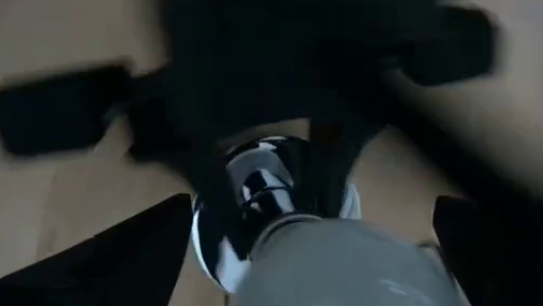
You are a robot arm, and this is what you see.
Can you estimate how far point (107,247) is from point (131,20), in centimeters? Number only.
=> 15.8
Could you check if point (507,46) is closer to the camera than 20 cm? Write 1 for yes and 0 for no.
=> 0
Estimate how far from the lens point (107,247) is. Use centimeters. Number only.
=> 7.2
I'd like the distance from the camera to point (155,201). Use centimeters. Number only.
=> 19.7
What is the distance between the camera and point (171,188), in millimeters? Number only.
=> 198
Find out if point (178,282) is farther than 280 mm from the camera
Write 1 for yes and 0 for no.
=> 0
